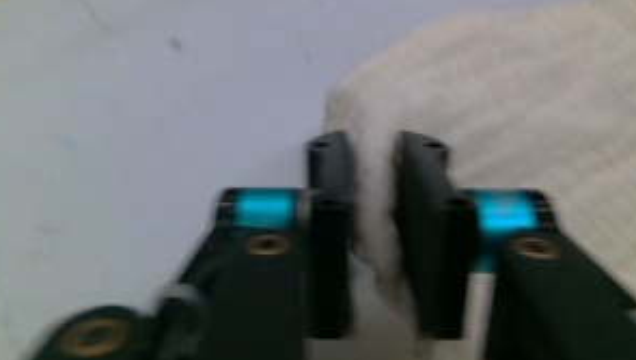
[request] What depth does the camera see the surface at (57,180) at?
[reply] About 16.9 cm from the camera.
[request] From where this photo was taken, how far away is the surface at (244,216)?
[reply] 8.2 cm.
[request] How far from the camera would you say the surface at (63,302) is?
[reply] The surface at (63,302) sits about 14.5 cm away.
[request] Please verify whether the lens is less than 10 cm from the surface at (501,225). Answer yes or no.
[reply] yes
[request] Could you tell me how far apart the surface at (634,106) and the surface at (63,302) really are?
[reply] I'd say 19.8 cm.
